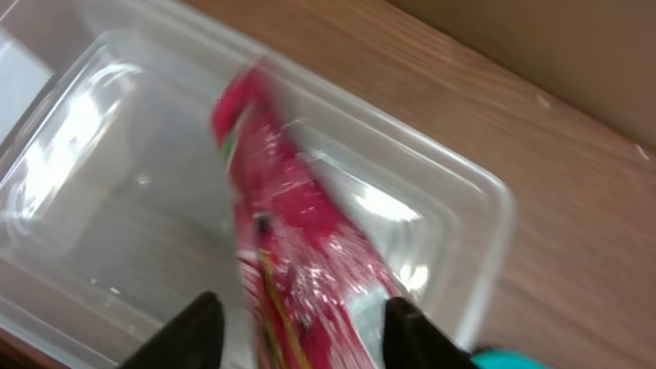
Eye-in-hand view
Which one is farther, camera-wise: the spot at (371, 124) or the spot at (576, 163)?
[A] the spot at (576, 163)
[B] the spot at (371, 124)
[A]
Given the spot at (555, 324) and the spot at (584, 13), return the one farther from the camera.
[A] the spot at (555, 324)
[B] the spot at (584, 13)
[A]
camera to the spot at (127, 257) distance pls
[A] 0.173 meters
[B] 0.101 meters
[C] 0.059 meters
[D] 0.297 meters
[D]
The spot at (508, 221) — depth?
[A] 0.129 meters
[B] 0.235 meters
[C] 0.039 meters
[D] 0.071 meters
[B]
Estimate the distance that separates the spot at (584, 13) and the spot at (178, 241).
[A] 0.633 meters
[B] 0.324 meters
[B]
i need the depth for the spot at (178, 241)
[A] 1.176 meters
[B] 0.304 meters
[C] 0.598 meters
[B]
